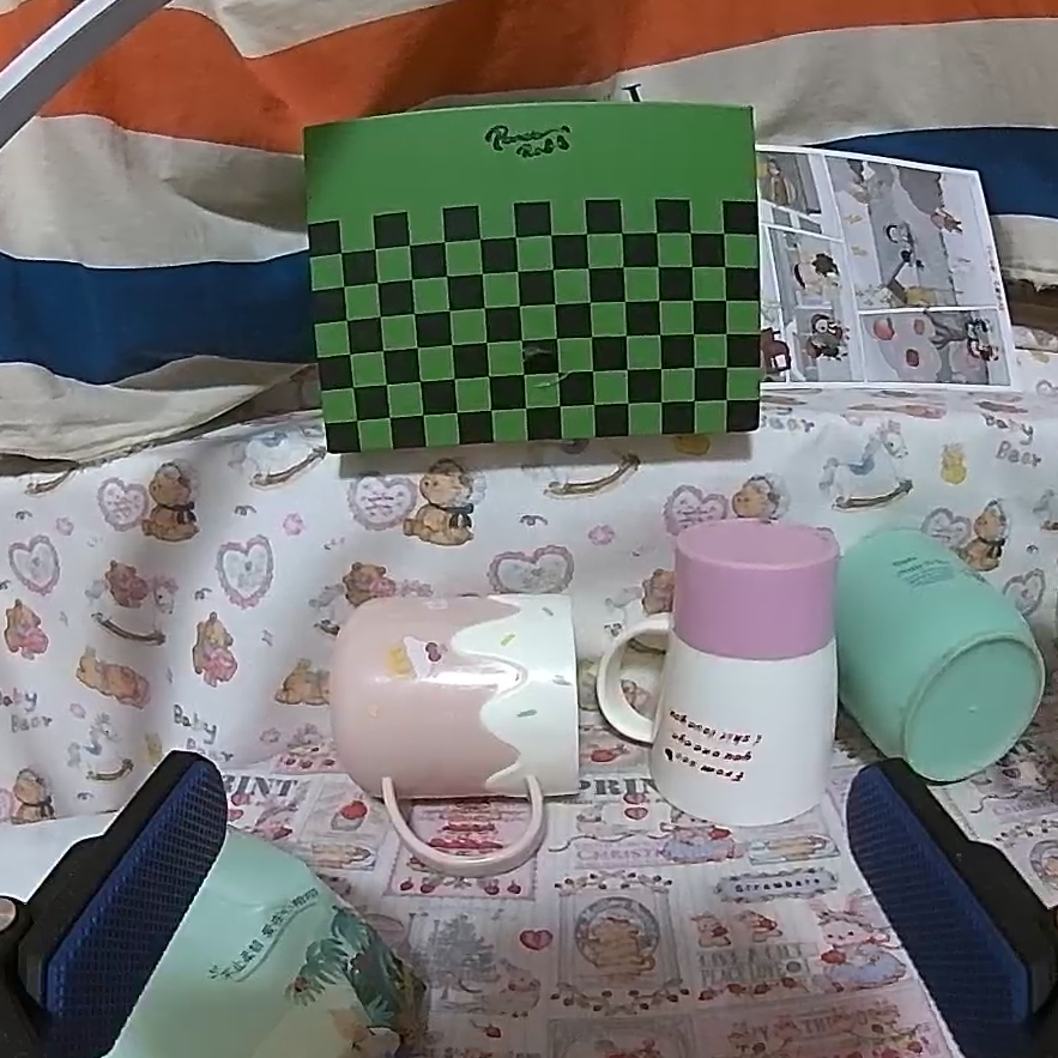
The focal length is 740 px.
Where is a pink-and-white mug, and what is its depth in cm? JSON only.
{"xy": [458, 706], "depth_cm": 26.1}
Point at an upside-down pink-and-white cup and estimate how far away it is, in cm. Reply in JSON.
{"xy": [751, 682], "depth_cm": 25.8}
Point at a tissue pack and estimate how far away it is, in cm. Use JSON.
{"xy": [248, 1041], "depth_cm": 14.0}
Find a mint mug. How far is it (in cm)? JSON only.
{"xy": [943, 670], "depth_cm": 24.9}
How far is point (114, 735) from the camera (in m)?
0.35
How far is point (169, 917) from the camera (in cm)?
8.5
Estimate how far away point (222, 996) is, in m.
0.14
